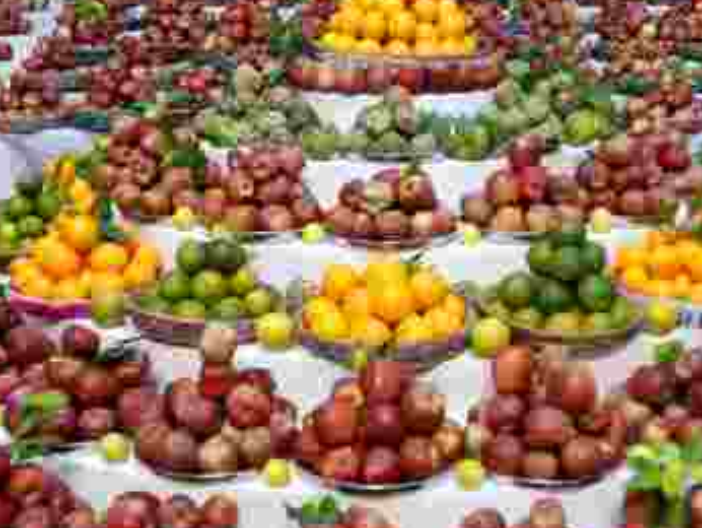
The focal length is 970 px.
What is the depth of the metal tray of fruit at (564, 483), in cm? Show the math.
Edges: (492, 480), (623, 471)
Real size ≈ 37.8 cm
Apparent size = sqrt((623 - 492)^2 + (480 - 471)^2) = 131 px
Distance from the camera = focal length * real size / apparent size = 970 * 37.8 / 131 = 279.9 cm
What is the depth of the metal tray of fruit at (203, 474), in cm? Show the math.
Edges: (142, 468), (256, 474)
Real size ≈ 33.3 cm
Apparent size = sqrt((256 - 142)^2 + (474 - 468)^2) = 114 px
Distance from the camera = focal length * real size / apparent size = 970 * 33.3 / 114 = 283.3 cm
